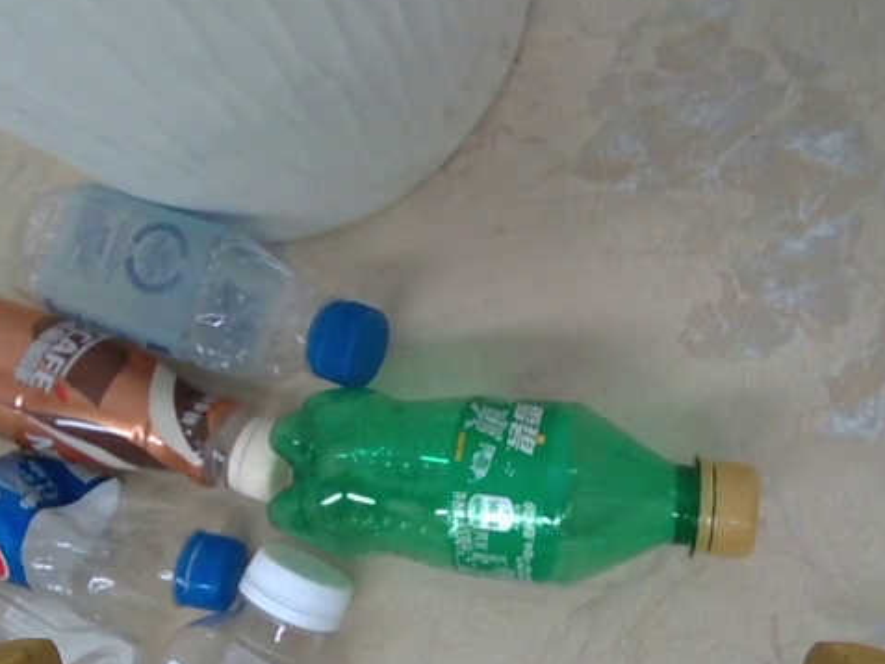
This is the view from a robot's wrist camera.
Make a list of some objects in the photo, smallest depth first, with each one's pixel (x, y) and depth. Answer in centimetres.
- green plastic bottle: [525, 490], 22.2 cm
- clear bottle with blue cap: [182, 286], 27.6 cm

